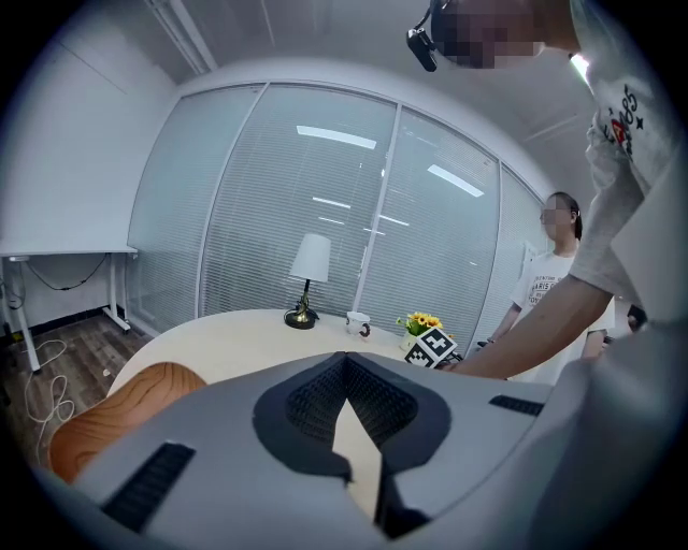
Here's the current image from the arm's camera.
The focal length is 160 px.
Would the surface at (255,327) be farther from the viewpoint than the surface at (371,177)?
a: Yes
b: No
Answer:
b: No
depth of the surface at (493,273)
a: 1100 millimeters
b: 3155 millimeters
c: 1863 millimeters
d: 649 millimeters
Answer:
a: 1100 millimeters
From where this photo was taken, how far away is the surface at (340,255)?
a: 667 millimeters
b: 982 millimeters
Answer:
b: 982 millimeters
Distance from camera to the surface at (213,291): does it exceed 2000 millimeters?
a: No
b: Yes
Answer:
a: No
What's the camera's distance to the surface at (283,214)?
a: 492 millimeters
b: 138 millimeters
c: 929 millimeters
d: 260 millimeters
Answer:
c: 929 millimeters
Is the surface at (364,203) less than 2000 millimeters out from the lens?
a: No
b: Yes
Answer:
b: Yes
